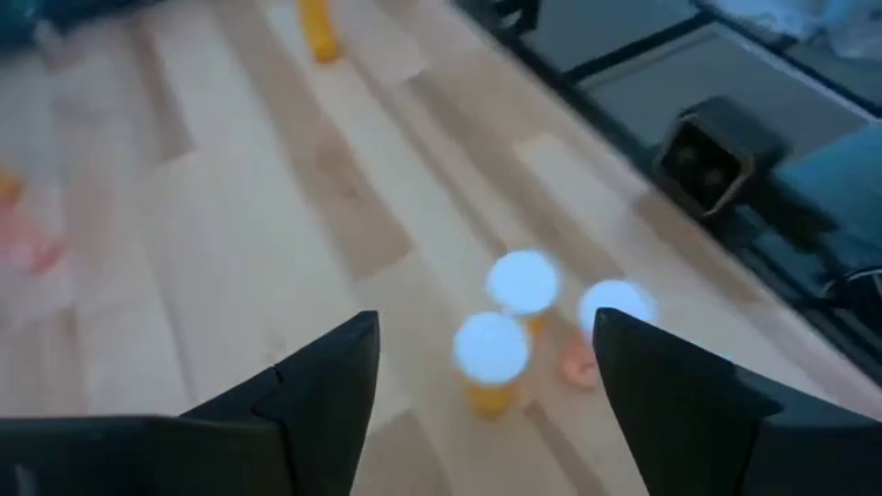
Would the white cap @ (491,339) go between two walls 5 cm apart? Format: JSON
Answer: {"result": true}
Depth comparison between the white cap @ (491,339) and the slim pale yellow bottle @ (323,42): which is farther? Format: JSON
Answer: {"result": "slim pale yellow bottle"}
What is the distance between the slim pale yellow bottle @ (323,42) and the white cap @ (491,339), measured point to point (centimetres)? Format: JSON
Answer: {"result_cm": 27.9}
